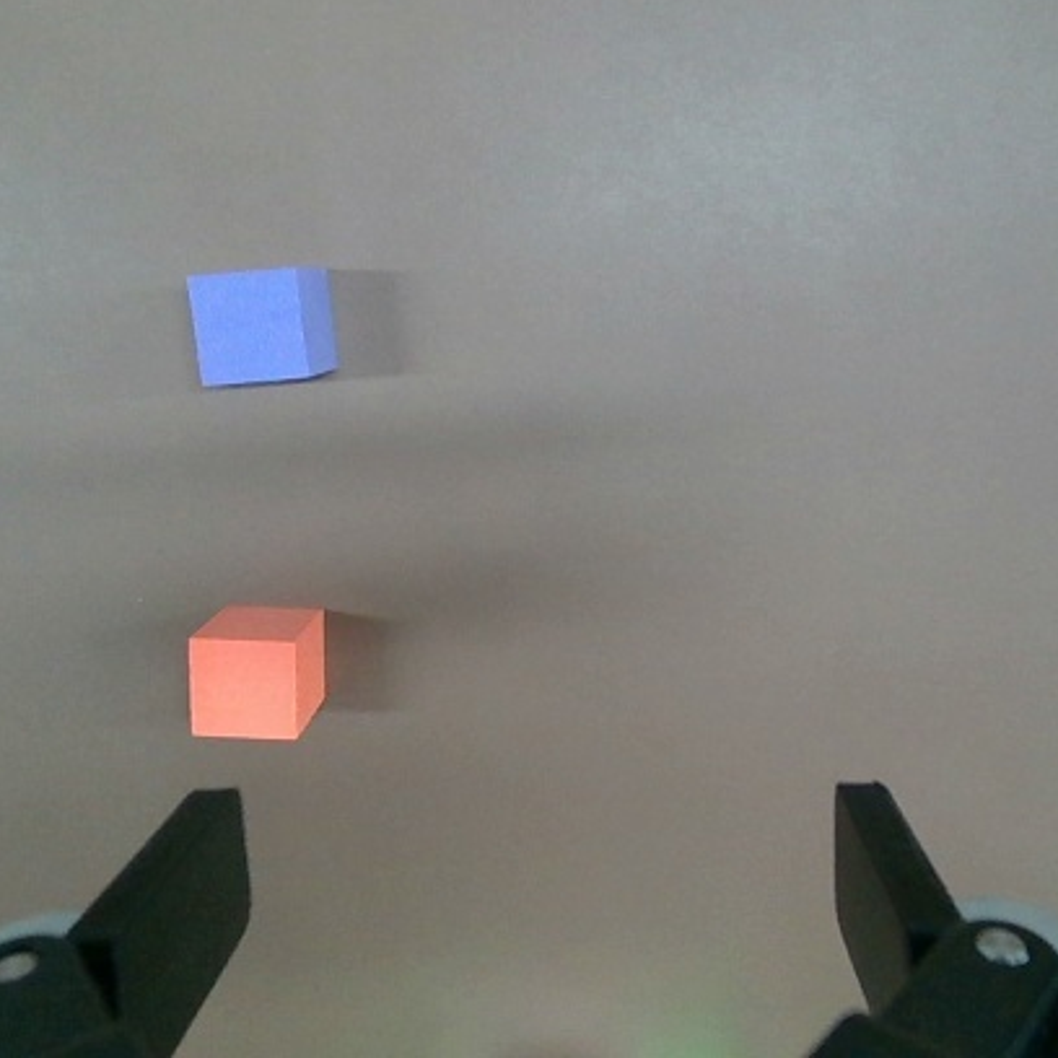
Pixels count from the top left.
How wide is the orange block @ (252, 657), for grasping purposes, in centimetres?
approx. 7.7 cm

From this photo, how wide is the blue block @ (265, 330), in centimetres?
approx. 7.1 cm

Looking at this photo, what's the depth of the orange block @ (252, 657), in centimetres?
approx. 57.2 cm

Range to the blue block @ (265, 330), in centimetres?
approx. 53.6 cm

